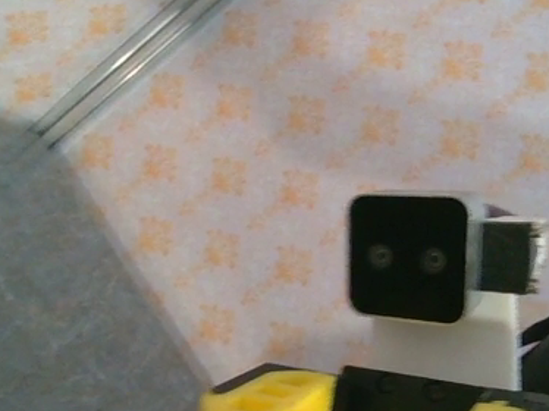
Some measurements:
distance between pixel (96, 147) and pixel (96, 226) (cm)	14.1
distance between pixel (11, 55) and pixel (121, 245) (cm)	25.4
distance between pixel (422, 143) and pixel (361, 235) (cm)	51.8
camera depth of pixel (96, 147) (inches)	31.5
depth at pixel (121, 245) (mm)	764
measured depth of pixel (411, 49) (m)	0.700
